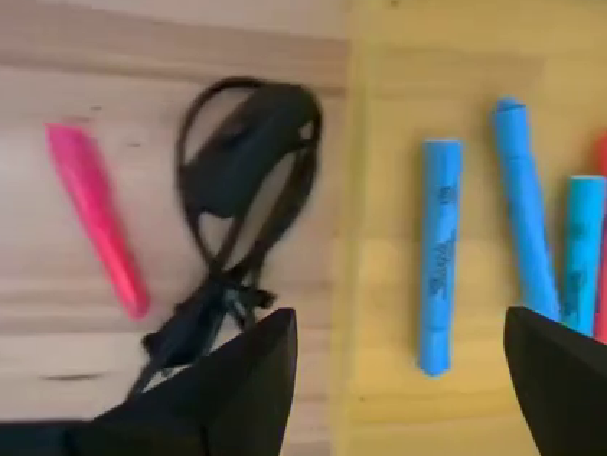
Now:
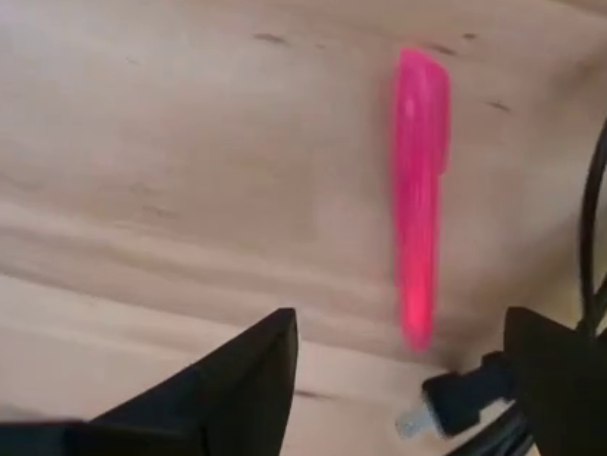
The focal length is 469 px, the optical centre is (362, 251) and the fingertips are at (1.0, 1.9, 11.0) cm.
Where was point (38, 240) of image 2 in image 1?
out of view
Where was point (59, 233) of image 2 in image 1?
out of view
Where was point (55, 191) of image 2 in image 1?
out of view
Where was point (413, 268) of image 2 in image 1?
[111, 260]
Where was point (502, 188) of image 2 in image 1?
[157, 195]
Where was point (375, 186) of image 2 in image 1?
[68, 214]
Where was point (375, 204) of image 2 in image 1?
[73, 225]
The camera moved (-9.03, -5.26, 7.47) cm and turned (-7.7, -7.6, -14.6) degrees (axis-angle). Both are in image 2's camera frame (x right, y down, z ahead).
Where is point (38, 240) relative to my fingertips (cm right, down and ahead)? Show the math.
In image 1: out of view, so can't triangulate
Estimated depth ≈ 13.2 cm
Right of the camera ≈ -9.3 cm
Down from the camera ≈ -0.3 cm
Offset = (right, down, depth) − fingertips = (-9.3, -0.3, 13.2) − (1.0, 1.9, 11.0) = (-10.3, -2.2, 2.2) cm
Between the fingers? no
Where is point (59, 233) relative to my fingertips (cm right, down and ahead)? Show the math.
In image 1: out of view, so can't triangulate
Estimated depth ≈ 13.2 cm
Right of the camera = (x − centre x) × depth ÷ focal length = (59 − 362) × 13.2 ÷ 469 = -8.5 cm
Down from the camera = (y − centre y) × depth ÷ focal length = (233 − 251) × 13.2 ÷ 469 = -0.5 cm
Offset = (right, down, depth) − fingertips = (-8.5, -0.5, 13.2) − (1.0, 1.9, 11.0) = (-9.5, -2.4, 2.2) cm
Between the fingers? no
